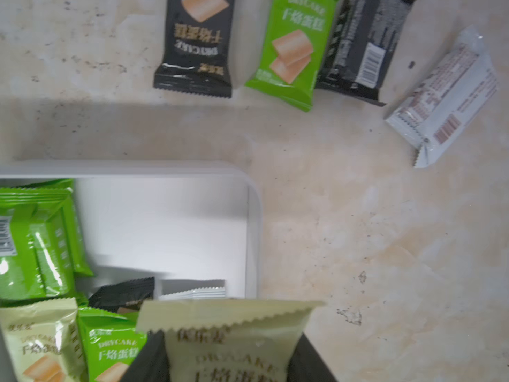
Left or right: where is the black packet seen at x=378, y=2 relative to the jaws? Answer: Right
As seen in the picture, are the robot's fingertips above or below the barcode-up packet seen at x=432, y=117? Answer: Below
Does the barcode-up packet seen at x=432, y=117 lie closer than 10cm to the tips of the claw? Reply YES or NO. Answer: NO
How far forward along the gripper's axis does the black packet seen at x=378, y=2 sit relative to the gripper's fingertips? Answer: 13.1cm
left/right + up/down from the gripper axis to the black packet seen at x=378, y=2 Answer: Right 10.0cm / up 11.9cm
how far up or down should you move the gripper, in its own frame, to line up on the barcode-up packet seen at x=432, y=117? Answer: Up 5.1cm
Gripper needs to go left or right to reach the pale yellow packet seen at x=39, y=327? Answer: Left
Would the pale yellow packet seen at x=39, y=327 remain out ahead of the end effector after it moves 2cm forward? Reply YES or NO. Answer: YES
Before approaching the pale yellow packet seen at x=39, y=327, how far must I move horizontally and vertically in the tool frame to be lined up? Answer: Left 13.0cm / down 6.5cm
